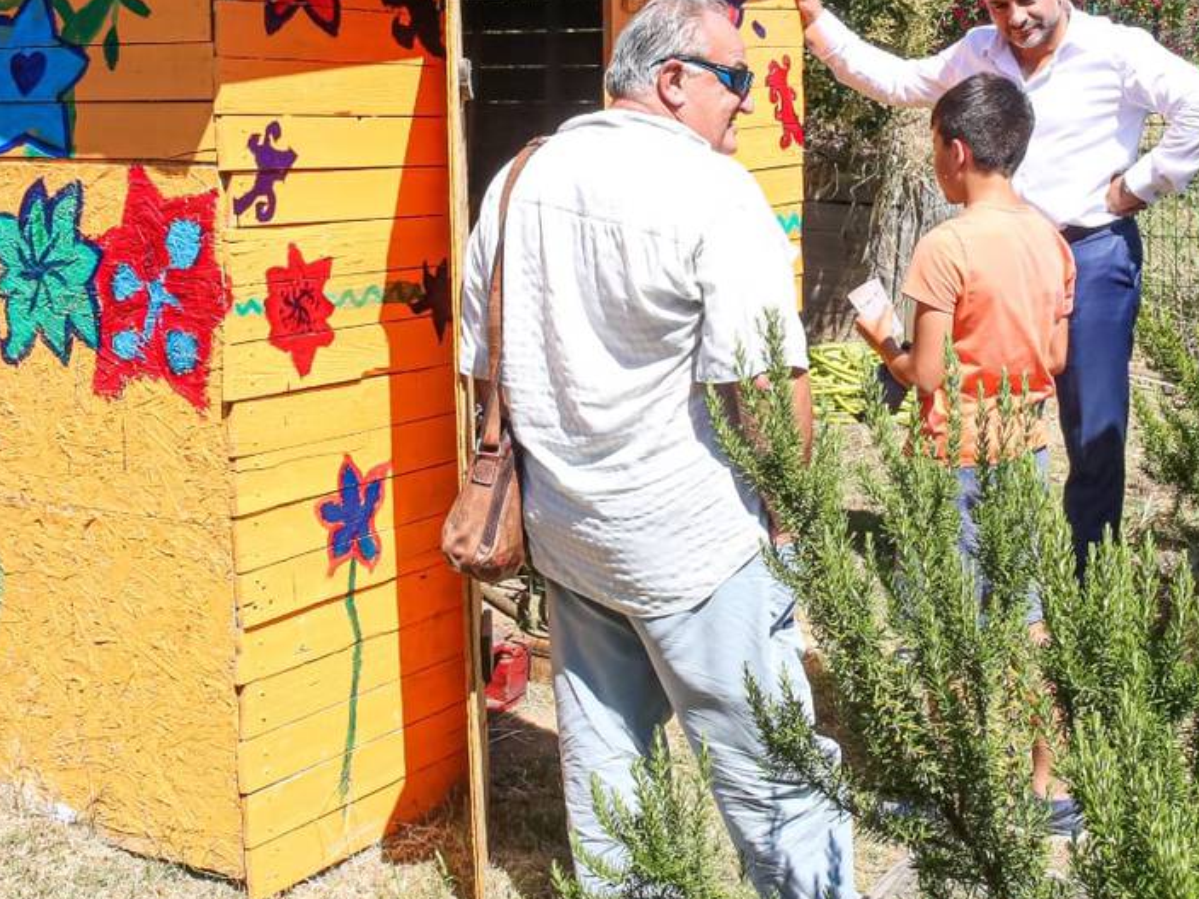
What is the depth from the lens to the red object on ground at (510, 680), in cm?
502.3
